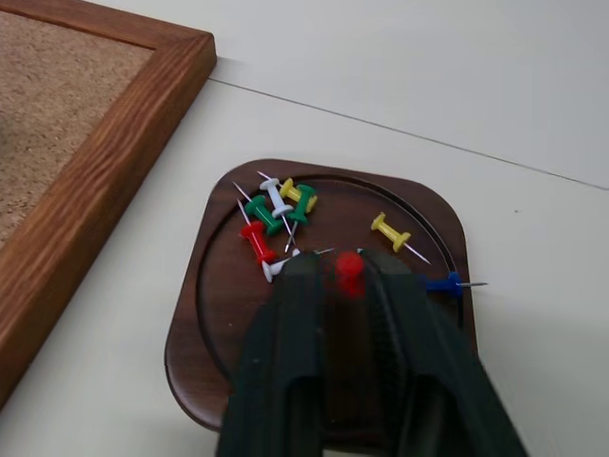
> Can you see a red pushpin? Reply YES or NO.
YES
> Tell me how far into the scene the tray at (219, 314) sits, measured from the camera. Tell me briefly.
Close to 11.0 centimetres.
